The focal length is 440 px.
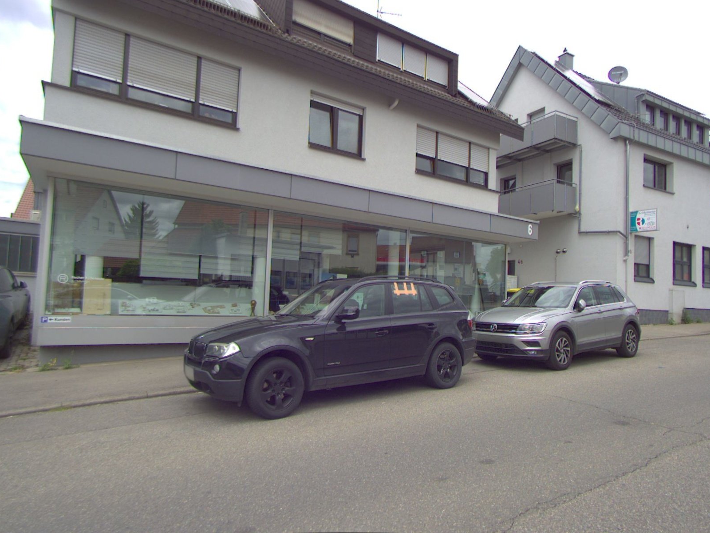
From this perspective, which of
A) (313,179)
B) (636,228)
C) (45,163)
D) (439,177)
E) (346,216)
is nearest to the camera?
(45,163)

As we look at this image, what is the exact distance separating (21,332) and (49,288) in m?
1.43

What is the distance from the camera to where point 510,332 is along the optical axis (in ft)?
26.0

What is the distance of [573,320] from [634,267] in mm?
12162

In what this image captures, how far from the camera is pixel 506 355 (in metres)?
9.33

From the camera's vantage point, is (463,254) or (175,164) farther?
(463,254)

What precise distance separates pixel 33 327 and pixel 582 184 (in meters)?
19.3

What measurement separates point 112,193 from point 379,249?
13262mm

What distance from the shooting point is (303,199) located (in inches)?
369

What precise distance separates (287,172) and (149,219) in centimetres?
303

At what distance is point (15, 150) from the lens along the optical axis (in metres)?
6.74

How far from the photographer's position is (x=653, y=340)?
12.0 metres

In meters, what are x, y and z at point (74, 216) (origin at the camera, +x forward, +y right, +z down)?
(8.26, -5.36, -0.91)

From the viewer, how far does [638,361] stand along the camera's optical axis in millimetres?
8329

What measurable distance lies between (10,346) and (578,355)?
11732mm

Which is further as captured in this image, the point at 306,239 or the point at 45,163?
the point at 306,239

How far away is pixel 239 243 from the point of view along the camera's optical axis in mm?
10059

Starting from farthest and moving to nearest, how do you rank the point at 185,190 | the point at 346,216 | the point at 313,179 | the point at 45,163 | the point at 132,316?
the point at 346,216 → the point at 313,179 → the point at 185,190 → the point at 132,316 → the point at 45,163

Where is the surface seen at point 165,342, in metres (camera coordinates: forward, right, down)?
(8.88, -3.89, 1.49)

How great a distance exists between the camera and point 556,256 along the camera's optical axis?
19337 millimetres

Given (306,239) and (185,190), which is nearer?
(185,190)

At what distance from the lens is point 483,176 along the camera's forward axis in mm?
14965

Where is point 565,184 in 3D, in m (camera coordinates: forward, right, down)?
(18.49, 8.81, -3.31)
